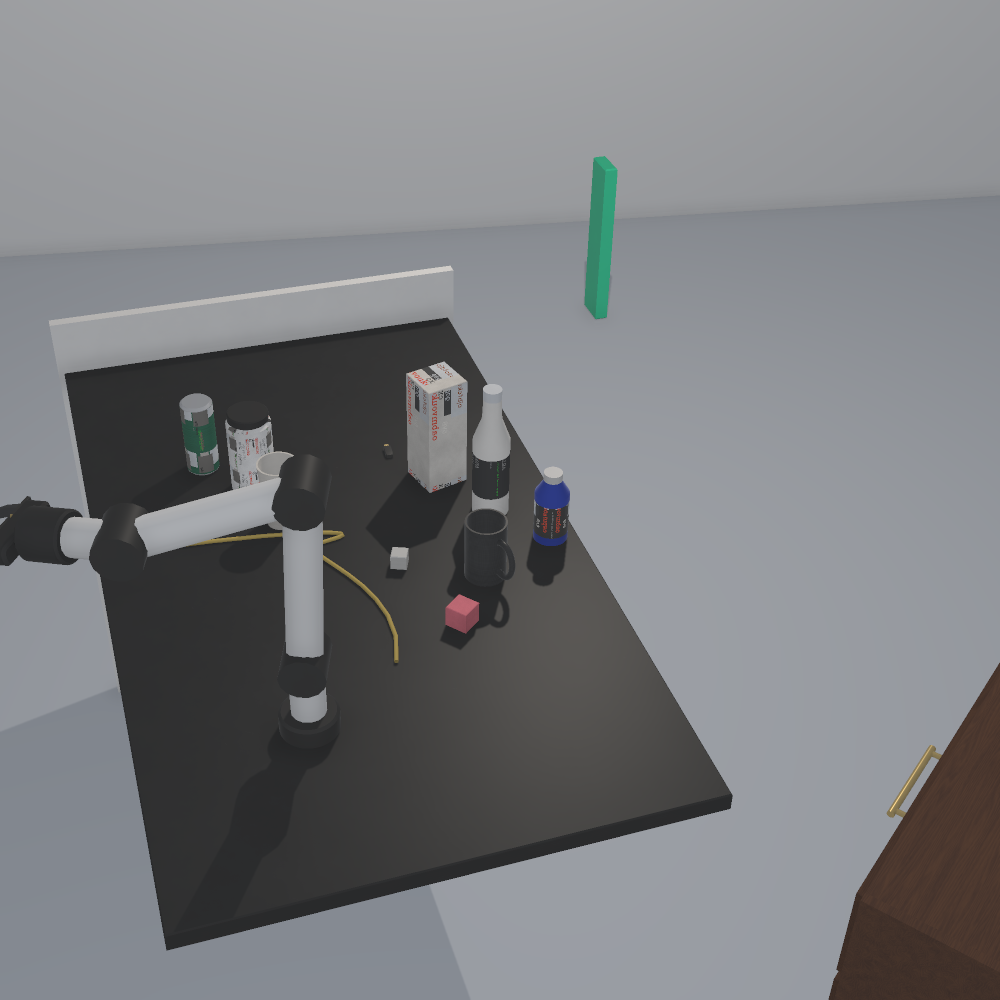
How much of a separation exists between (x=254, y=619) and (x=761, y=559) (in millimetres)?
1748

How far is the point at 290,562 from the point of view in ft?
5.900

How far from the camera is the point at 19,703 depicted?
315.7 centimetres

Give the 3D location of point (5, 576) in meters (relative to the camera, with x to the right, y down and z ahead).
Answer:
(-1.176, 0.182, 3.491)

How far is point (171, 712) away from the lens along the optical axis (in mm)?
2018

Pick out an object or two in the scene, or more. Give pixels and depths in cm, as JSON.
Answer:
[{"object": "can", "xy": [199, 434], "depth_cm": 240.4}, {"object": "box", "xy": [436, 426], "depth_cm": 236.1}]

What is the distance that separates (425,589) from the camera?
88.05 inches

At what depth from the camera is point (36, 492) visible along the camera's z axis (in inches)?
147.95

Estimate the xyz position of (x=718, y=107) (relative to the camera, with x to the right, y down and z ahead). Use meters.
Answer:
(0.729, -1.309, 4.897)

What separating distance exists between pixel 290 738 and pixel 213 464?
0.651 m

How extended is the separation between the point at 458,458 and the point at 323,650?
59.9 cm

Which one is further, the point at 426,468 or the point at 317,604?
the point at 426,468

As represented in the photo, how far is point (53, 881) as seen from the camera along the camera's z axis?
2784 millimetres

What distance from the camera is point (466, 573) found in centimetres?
225.1

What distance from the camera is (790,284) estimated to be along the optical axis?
4.729m

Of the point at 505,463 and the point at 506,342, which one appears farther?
the point at 506,342

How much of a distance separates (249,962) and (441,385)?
3.686ft

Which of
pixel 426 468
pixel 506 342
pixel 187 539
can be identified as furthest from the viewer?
pixel 506 342
